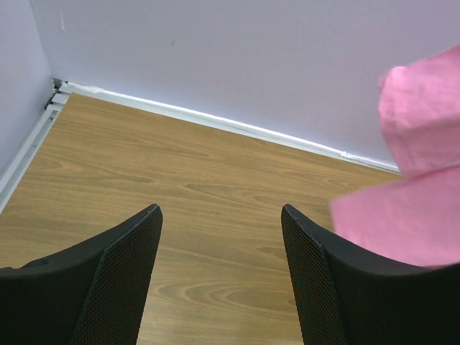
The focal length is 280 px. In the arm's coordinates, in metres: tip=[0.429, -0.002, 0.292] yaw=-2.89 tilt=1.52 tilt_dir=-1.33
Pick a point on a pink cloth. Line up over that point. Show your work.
Pink cloth: pixel (422, 100)
Going straight down, the gripper lands at: (166, 311)
Error right in the picture: about 0.197 m
Error up in the picture: about 0.149 m
Picture right, in the arm's axes = (cos(yaw), sin(yaw)) = (cos(-2.89), sin(-2.89)) = (-0.969, -0.249)
Picture up, in the arm's axes = (-sin(yaw), cos(yaw)) = (0.249, -0.969)
Move = error right * picture right + error up * picture up = 0.197 * (-0.969, -0.249) + 0.149 * (0.249, -0.969) = (-0.154, -0.193) m
Goal = tip + move = (0.429, -0.002) + (-0.154, -0.193) = (0.275, -0.195) m
Length of the move = sqrt((-0.154)^2 + (-0.193)^2) = 0.247 m
Lined up to begin with (within 0.02 m)? 0.247 >= 0.02, so no
